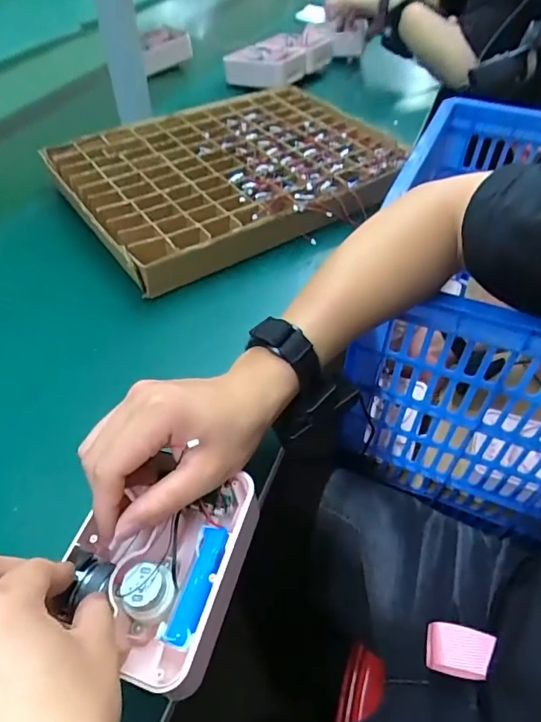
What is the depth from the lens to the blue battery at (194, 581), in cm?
28.7
